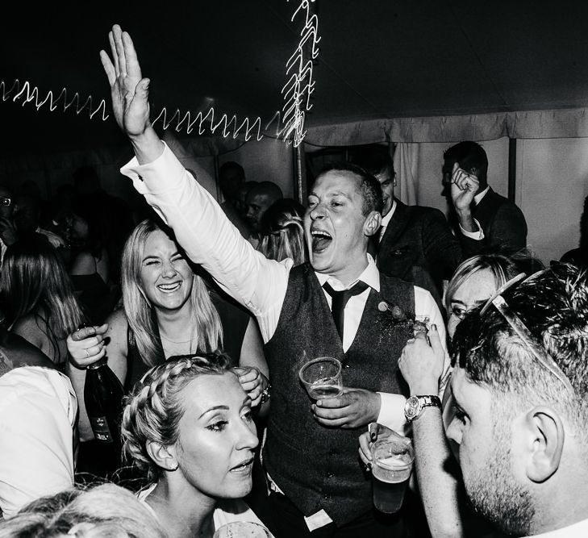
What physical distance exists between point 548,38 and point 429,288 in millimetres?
2741

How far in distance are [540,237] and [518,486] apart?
5.97 metres

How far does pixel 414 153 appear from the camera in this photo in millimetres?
7074

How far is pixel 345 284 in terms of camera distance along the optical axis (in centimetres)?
223

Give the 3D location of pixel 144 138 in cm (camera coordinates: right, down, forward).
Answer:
(-47, -41, 173)

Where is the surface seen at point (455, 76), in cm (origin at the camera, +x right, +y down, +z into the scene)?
(155, -185, 531)

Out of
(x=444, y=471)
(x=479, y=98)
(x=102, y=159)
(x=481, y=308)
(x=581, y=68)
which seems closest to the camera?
(x=481, y=308)

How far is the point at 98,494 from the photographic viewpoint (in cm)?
90

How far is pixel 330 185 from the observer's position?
2.24 meters

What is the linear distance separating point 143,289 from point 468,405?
1.61 metres

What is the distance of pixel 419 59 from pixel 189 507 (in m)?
4.51

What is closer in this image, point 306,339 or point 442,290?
point 306,339

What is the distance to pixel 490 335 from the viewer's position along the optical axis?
107 cm

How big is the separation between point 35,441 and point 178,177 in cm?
87

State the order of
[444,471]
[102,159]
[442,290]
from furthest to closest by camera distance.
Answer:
[102,159]
[442,290]
[444,471]

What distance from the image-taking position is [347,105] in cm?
639

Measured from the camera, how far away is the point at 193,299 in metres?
2.45

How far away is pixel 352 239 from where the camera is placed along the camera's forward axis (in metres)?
2.21

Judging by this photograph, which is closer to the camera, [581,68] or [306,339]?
[306,339]

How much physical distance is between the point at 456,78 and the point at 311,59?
1.44 metres

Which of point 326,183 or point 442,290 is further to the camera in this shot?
point 442,290

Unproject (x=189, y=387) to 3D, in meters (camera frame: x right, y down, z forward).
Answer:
(-0.32, 0.37, 1.72)

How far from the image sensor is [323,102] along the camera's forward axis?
634 cm
